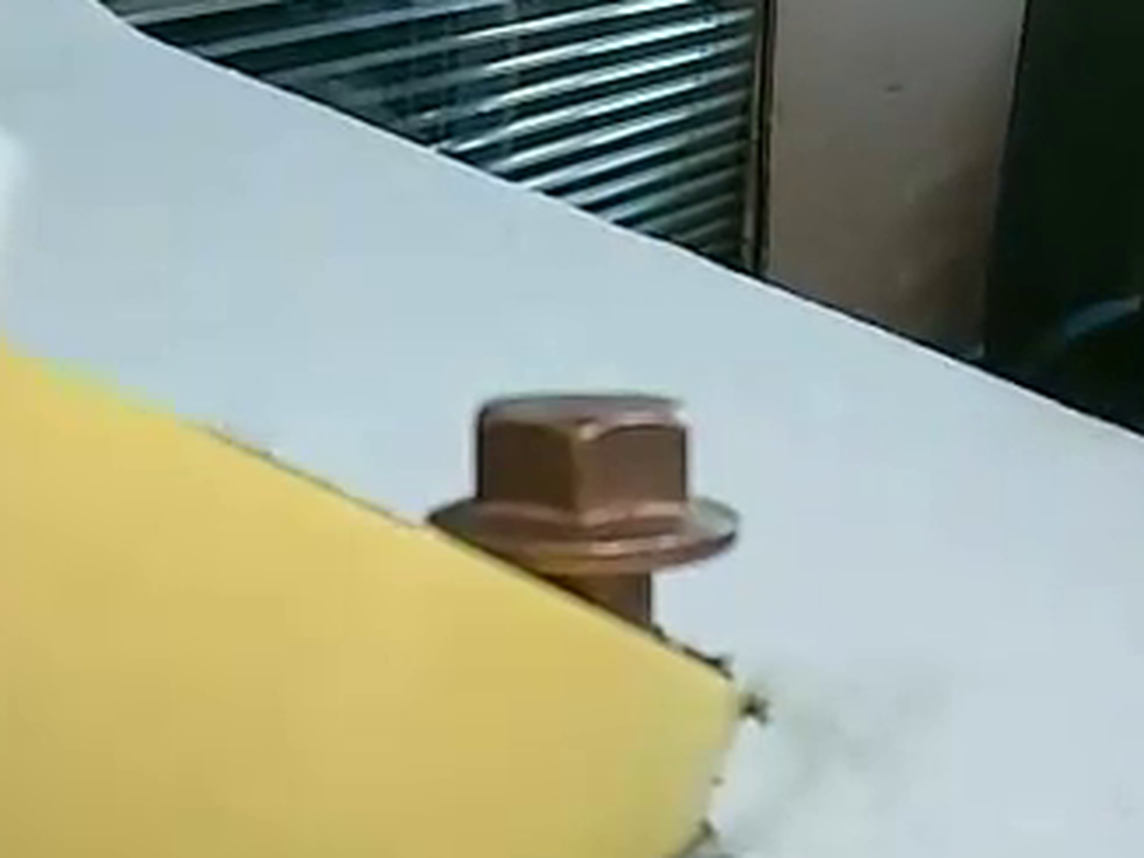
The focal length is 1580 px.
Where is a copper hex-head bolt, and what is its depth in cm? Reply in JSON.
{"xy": [578, 499], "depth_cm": 12.7}
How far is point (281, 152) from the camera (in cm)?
53.5
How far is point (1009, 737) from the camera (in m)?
0.336
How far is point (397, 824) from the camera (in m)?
0.090
